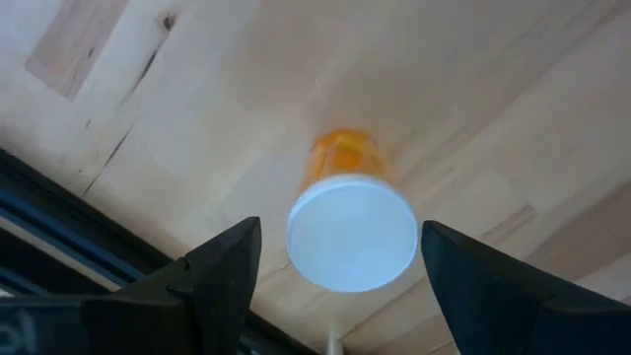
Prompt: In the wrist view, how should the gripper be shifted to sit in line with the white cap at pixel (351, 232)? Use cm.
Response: right by 0.1; up by 0.3

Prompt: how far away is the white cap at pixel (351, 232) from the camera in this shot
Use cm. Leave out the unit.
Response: 10.5

